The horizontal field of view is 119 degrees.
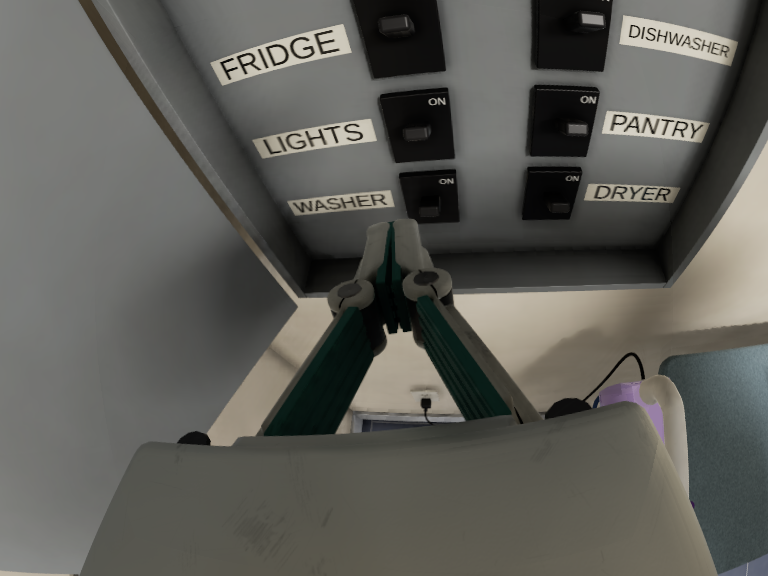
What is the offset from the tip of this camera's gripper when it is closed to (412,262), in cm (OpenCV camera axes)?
(0.5, 0.5, -3.4)

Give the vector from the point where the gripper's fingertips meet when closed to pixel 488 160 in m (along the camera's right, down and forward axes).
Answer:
(0.065, -0.071, 0.060)

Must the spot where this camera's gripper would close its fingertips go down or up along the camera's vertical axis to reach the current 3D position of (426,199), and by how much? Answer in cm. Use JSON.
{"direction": "up", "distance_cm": 4.8}

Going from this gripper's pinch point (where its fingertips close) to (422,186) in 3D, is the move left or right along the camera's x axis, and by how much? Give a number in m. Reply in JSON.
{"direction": "right", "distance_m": 0.022}

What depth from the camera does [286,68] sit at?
18.2 centimetres

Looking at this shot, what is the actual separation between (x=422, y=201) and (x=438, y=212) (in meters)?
0.016

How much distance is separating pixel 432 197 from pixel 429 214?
0.020 m

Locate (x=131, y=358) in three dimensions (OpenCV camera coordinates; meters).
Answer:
(-0.169, 0.047, 0.203)

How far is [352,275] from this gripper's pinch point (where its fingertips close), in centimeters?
17.0

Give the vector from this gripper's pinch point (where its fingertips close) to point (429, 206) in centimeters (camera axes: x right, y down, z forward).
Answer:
(2.5, -4.0, 6.9)

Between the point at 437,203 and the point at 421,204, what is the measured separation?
0.036 feet

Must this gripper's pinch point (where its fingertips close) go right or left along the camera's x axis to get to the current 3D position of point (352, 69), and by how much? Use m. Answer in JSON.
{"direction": "left", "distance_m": 0.023}

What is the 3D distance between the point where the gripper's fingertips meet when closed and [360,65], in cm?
11.1

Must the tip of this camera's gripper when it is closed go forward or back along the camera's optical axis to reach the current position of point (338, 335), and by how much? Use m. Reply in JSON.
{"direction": "back", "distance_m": 0.063}

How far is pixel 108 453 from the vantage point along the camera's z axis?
0.664ft

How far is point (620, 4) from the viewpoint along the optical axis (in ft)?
0.395

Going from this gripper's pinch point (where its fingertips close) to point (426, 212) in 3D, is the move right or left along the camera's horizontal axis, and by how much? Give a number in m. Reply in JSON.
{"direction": "right", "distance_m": 0.023}

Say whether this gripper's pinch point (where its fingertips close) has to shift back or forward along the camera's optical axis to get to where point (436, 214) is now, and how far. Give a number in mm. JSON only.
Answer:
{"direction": "forward", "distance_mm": 70}

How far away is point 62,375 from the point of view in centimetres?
15.9

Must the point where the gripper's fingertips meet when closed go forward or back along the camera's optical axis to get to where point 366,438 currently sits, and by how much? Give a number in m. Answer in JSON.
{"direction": "back", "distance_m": 0.111}
